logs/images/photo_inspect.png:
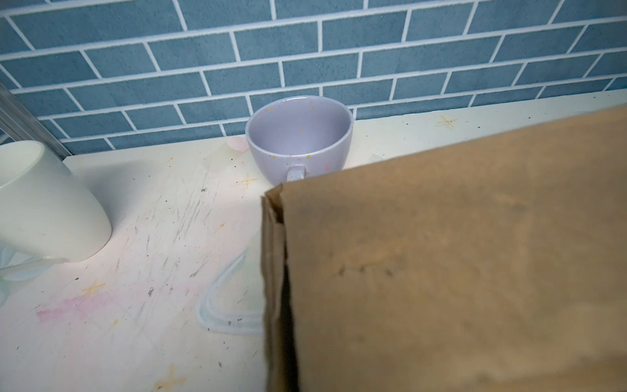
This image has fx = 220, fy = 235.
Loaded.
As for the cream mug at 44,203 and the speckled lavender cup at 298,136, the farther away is the speckled lavender cup.
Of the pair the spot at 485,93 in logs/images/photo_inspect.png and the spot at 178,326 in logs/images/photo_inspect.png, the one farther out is the spot at 485,93 in logs/images/photo_inspect.png.
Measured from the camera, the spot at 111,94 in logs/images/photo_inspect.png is 36.3 centimetres away.
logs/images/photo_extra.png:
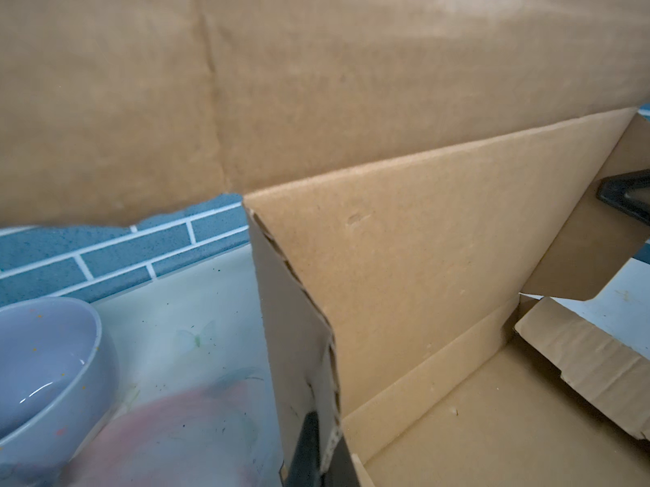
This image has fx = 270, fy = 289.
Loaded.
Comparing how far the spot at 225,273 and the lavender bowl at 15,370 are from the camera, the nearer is the lavender bowl at 15,370.
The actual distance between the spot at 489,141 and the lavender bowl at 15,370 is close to 35.3 centimetres.
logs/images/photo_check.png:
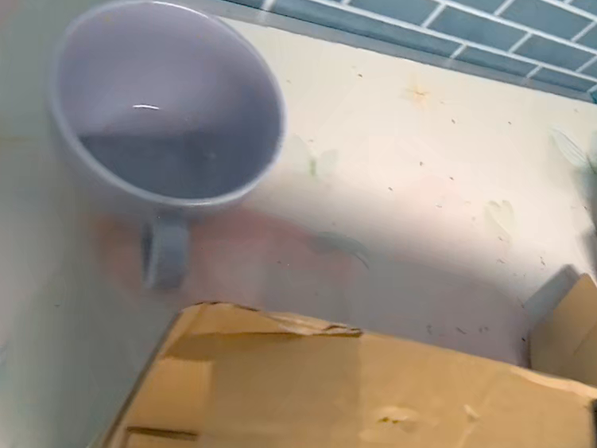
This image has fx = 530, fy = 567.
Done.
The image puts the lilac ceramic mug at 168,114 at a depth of 36.7 centimetres.
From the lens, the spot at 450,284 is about 42.7 centimetres away.
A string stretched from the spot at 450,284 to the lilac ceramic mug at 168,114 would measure 24.4 centimetres.
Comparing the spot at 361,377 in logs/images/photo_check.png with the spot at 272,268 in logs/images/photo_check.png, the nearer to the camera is the spot at 361,377 in logs/images/photo_check.png.
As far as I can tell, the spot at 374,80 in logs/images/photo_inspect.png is 37.3 centimetres from the camera.
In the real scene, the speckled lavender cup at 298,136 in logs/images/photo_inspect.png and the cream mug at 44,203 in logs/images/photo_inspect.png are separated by 26.4 centimetres, point to point.
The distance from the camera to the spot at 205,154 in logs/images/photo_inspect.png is 35.8 centimetres.
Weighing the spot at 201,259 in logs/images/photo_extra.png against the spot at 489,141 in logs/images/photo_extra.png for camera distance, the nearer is the spot at 489,141 in logs/images/photo_extra.png.
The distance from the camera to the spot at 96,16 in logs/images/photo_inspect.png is 29.3 centimetres.
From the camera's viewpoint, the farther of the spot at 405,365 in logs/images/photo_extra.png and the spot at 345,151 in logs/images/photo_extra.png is the spot at 405,365 in logs/images/photo_extra.png.
